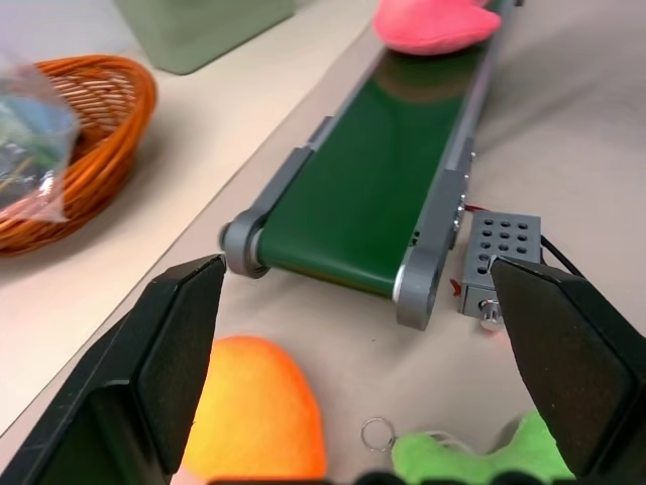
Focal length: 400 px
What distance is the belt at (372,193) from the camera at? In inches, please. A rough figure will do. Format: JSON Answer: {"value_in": 9}
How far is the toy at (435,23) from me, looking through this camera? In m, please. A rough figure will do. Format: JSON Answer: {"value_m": 0.30}
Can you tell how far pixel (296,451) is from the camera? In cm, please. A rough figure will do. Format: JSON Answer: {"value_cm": 17}
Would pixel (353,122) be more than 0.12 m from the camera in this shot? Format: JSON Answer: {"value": true}
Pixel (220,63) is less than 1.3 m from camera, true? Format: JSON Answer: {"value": true}
